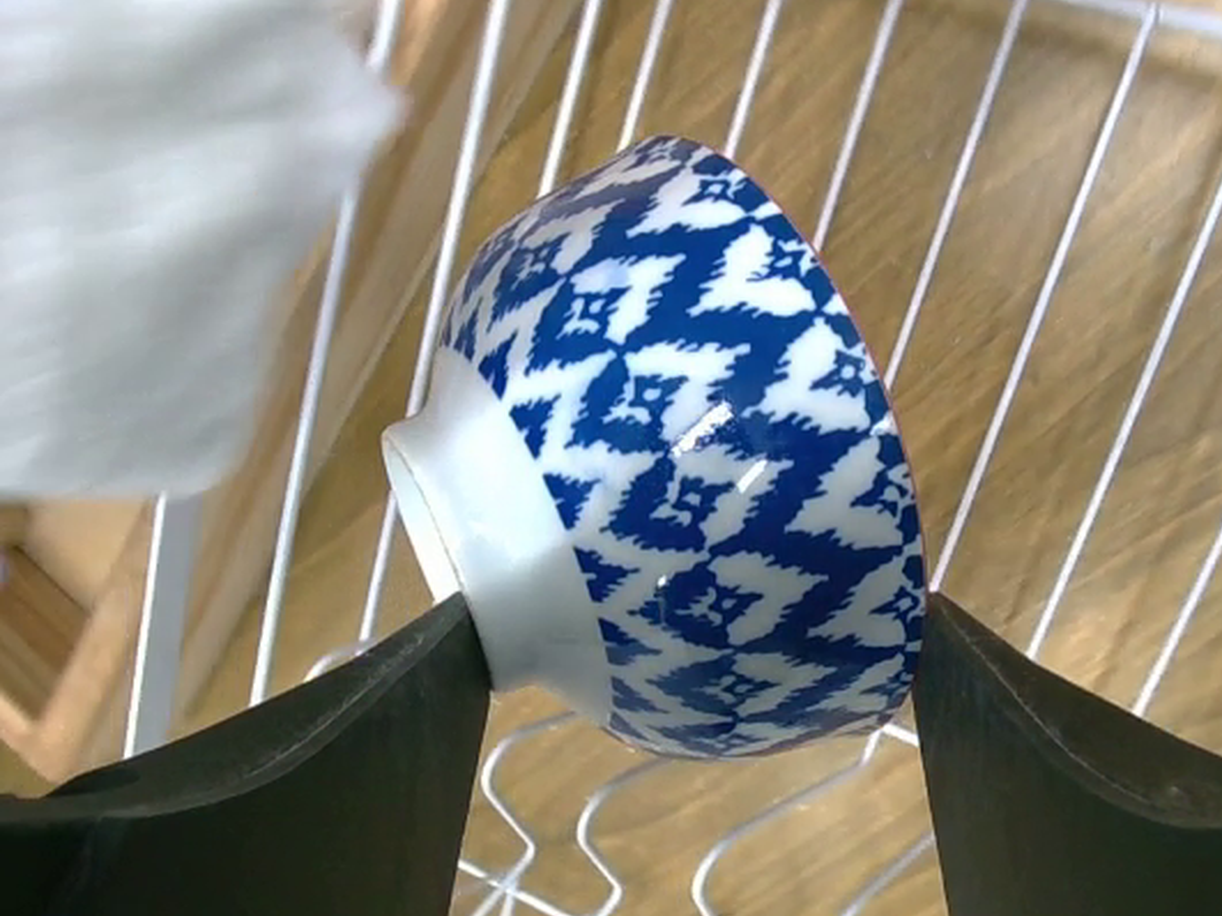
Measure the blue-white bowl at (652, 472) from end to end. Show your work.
True size ≈ 9.3 cm
Endpoints: (527, 211), (781, 748)
Size in pixels = sqrt((781 - 527)^2 + (748 - 211)^2) = 594 px
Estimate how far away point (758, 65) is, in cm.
25.0
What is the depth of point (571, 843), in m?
0.318
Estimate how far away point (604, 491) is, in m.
0.120
